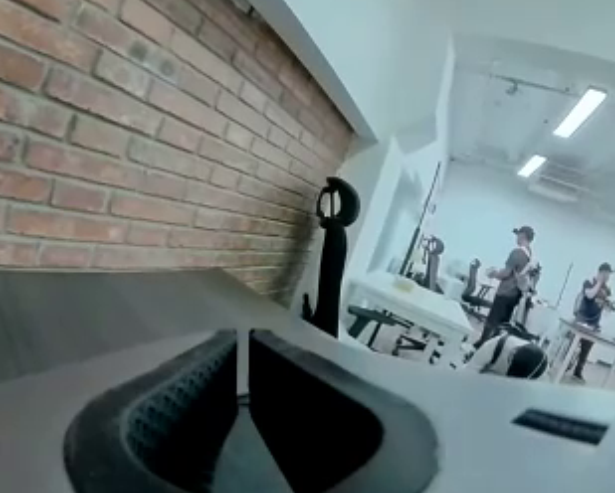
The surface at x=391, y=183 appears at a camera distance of 144.0 cm.
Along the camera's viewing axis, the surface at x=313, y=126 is 103.6 cm out.
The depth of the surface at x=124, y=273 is 55.4 cm.
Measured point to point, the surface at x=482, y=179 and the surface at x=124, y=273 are 433.4 cm apart.
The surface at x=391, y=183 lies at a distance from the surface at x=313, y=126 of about 56.9 cm.
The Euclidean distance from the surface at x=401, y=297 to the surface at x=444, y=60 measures 104.7 cm.
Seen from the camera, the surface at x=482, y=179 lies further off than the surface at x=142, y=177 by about 328.8 cm.
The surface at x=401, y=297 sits 137.0 cm from the camera.
